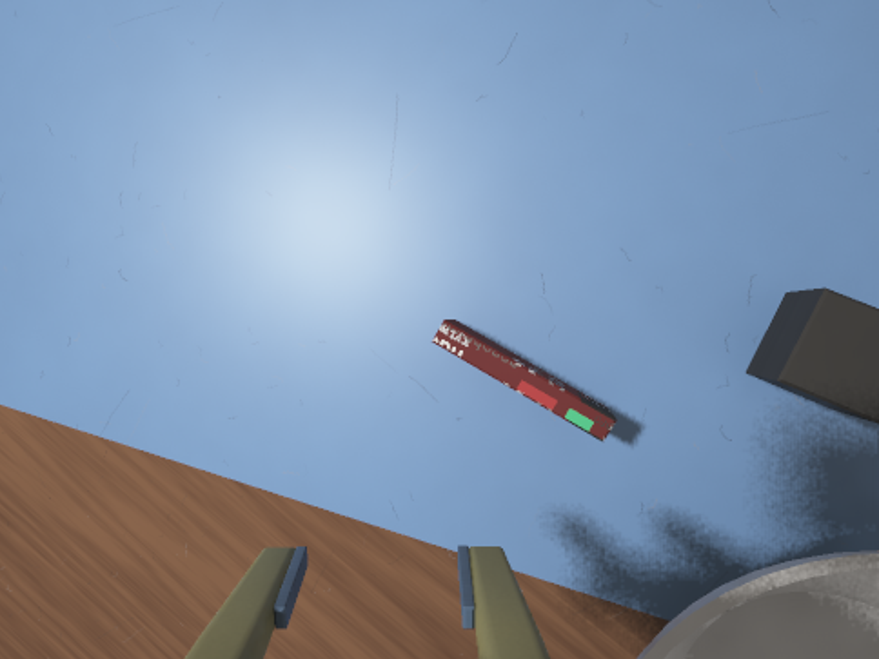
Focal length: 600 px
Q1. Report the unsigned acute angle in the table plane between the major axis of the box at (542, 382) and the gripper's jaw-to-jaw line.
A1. 31 degrees

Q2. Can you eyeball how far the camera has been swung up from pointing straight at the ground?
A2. 9 degrees

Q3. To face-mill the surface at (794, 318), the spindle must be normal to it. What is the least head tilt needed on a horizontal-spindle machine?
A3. 0 degrees

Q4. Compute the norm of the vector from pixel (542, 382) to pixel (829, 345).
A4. 89 mm

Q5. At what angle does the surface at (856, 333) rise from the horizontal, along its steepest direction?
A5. 0 degrees

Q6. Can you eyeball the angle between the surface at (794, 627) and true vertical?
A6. 90 degrees

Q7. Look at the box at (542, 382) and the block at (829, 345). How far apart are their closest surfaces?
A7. 51 mm

